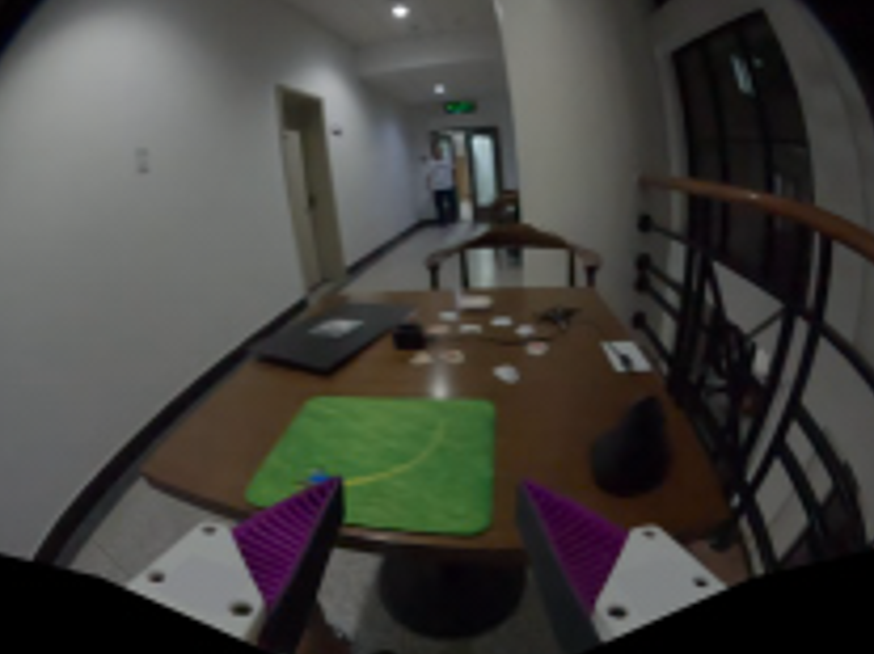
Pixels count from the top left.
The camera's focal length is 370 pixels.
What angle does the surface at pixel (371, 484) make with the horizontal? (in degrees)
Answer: 0 deg
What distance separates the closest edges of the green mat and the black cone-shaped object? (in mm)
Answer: 99 millimeters
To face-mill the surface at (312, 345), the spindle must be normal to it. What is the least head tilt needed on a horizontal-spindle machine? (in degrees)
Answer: 89 deg
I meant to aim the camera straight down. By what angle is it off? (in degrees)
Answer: 68 deg
